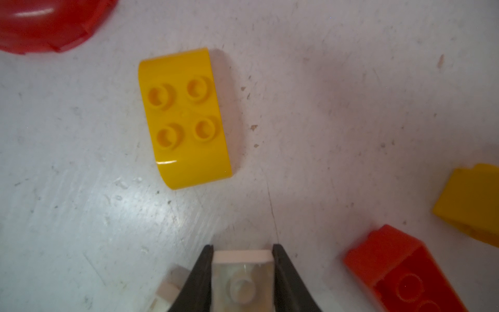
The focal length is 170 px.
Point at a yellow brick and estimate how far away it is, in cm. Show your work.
Position in the image: (175, 78)
Edge pixels: (148, 126), (219, 112)
Apparent span = √((219 − 148)² + (126 − 112)²) = 72 px
Real span ≈ 3.1 cm
Depth = focal length × real span / apparent span = 170 × 3.1 / 72 = 7.3 cm
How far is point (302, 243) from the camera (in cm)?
10.3
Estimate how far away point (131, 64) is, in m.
0.093
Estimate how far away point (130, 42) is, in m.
0.092
